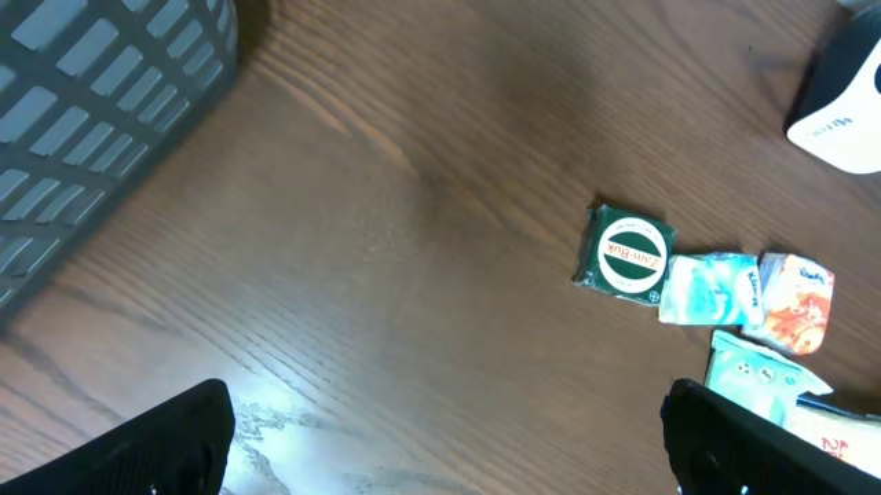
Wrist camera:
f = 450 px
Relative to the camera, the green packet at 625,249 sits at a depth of 0.33m.
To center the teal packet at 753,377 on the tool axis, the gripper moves 0.24m to the right and 0.17m down.
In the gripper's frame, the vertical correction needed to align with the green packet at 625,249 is 0.07m down.
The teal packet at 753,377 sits 0.35m from the gripper's fingertips.
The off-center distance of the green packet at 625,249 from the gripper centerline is 0.13m to the right.
